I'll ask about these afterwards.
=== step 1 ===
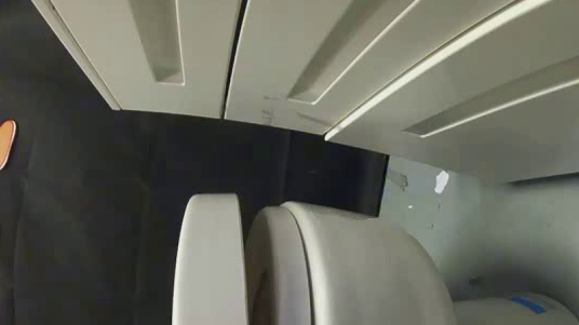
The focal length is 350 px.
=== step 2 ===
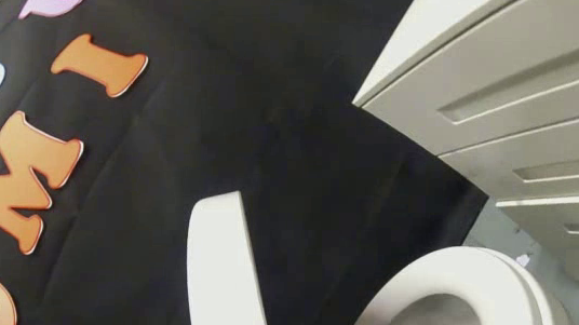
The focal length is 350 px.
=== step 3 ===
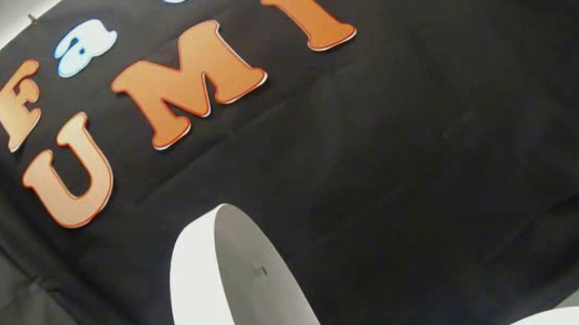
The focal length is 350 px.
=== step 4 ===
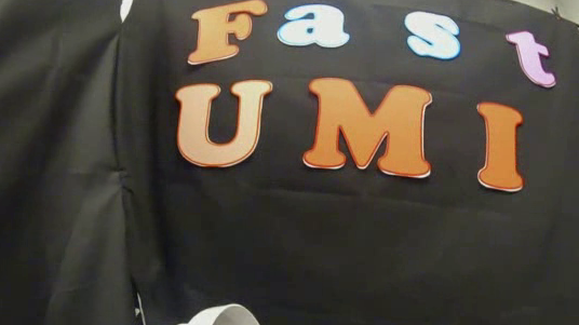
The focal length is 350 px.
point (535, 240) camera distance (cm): 88.2
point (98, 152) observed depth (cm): 111.8
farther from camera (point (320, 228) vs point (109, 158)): point (109, 158)
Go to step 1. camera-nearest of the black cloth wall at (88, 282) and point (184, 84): point (184, 84)
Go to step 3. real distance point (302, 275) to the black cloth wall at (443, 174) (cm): 51.8
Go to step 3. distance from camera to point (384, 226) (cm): 92.4
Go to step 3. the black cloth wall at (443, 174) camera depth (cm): 95.0
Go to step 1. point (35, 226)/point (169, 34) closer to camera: point (169, 34)
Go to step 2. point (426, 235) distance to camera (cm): 105.6
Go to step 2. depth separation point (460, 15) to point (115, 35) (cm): 74.4
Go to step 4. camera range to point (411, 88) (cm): 102.4
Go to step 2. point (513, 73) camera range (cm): 23.5
